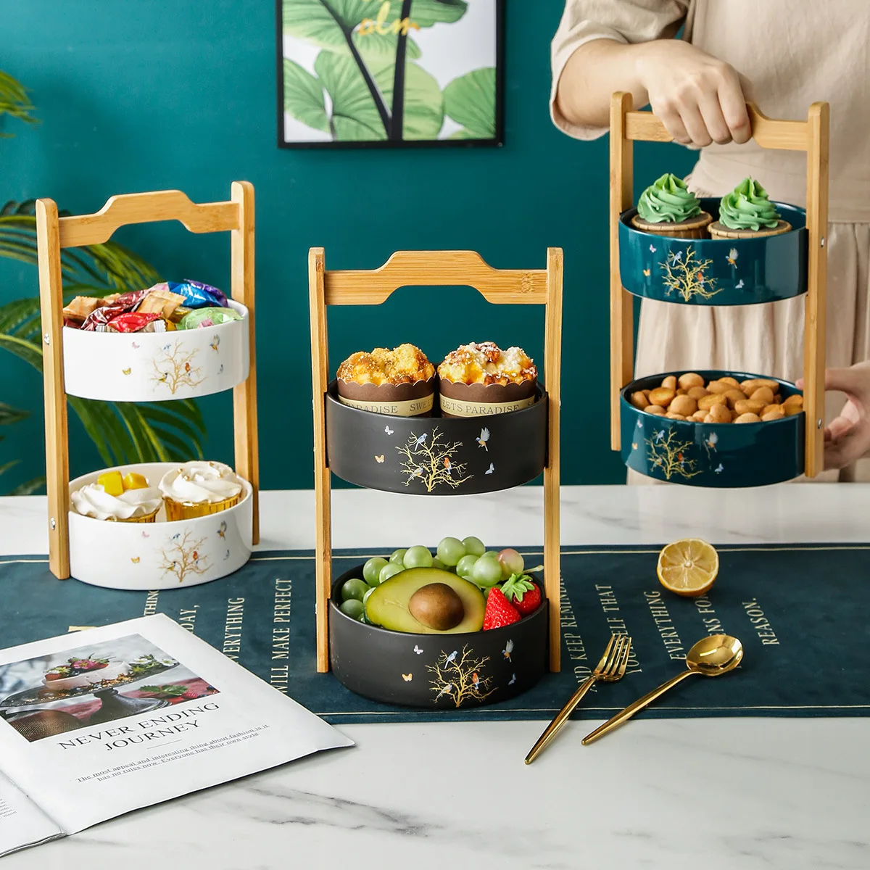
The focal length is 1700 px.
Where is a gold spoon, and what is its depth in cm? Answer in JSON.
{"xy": [697, 662], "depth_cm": 130.5}
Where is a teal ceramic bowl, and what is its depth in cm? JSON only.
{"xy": [715, 264], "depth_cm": 132.3}
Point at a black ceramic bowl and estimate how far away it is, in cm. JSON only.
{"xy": [436, 449], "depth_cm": 122.7}
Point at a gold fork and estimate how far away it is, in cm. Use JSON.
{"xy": [600, 673], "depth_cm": 129.4}
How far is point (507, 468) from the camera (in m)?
1.244
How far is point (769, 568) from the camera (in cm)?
149.7
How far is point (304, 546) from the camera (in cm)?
155.3
